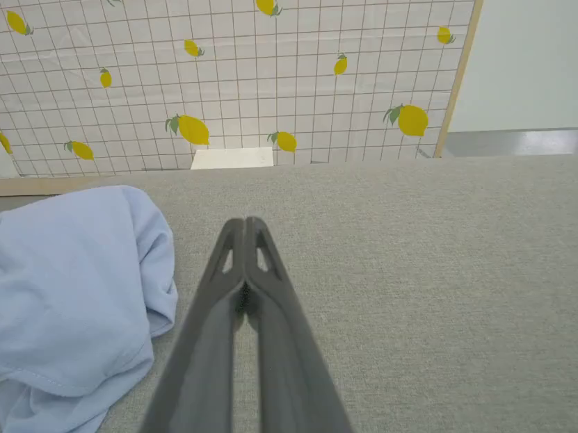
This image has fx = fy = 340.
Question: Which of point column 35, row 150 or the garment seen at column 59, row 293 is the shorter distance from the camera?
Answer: That would be the garment seen at column 59, row 293.

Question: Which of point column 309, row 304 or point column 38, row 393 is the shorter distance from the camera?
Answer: That would be point column 38, row 393.

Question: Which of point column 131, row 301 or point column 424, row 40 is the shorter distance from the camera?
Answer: That would be point column 131, row 301.

